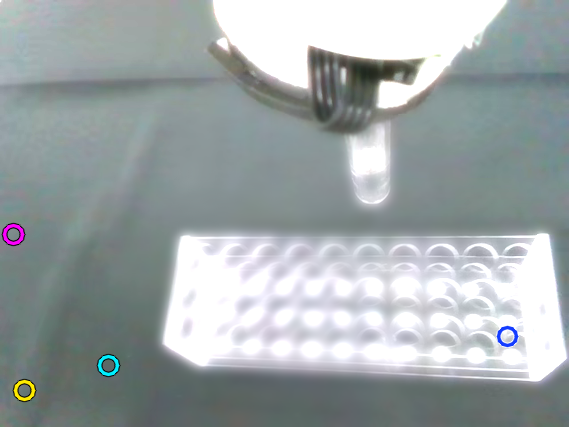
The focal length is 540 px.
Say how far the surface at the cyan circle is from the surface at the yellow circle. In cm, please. 7.3 cm
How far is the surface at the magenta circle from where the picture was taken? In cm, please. 52.0 cm
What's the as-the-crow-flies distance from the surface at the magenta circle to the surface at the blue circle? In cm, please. 44.1 cm
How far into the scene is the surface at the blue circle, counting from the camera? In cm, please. 39.3 cm
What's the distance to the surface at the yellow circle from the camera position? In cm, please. 44.8 cm
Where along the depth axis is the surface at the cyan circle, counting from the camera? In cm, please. 44.4 cm
